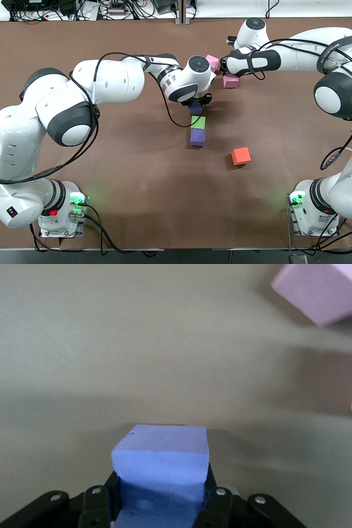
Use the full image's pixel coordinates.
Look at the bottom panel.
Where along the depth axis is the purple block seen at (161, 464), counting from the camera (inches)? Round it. 5 in.
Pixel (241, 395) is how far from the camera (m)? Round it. 0.21 m.
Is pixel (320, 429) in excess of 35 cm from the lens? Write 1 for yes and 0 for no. 0
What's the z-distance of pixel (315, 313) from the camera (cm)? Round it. 19 cm.
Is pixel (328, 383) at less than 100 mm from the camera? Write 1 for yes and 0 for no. 0
